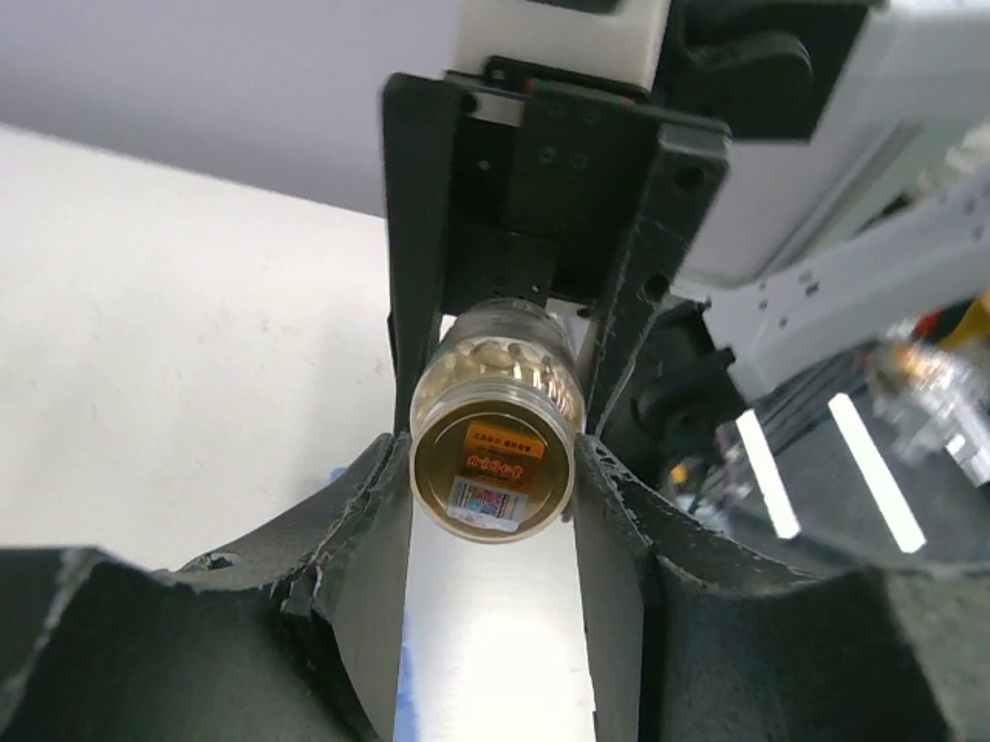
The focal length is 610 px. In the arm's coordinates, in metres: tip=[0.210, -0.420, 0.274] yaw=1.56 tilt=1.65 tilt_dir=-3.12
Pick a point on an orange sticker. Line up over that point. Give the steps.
Orange sticker: at (500, 456)
Spot straight below the gripper: (496, 450)
Gap right in the picture ≈ -0.001 m
Gap up in the picture ≈ -0.006 m
Picture right, in the arm's axes = (cos(yaw), sin(yaw)) = (cos(1.56), sin(1.56)) = (0.011, 1.000)
Picture up, in the arm's axes = (-sin(yaw), cos(yaw)) = (-1.000, 0.011)
Move = gap right × picture right + gap up × picture up = -0.001 × (0.011, 1.000) + (-0.006) × (-1.000, 0.011) = (0.006, -0.001) m
New position = tip + move = (0.210, -0.420) + (0.006, -0.001) = (0.216, -0.421) m
Length of the move = √(0.006² + (-0.001)²) = 0.006 m
Lined up to begin with (within 0.02 m)? 0.006 < 0.02, so yes
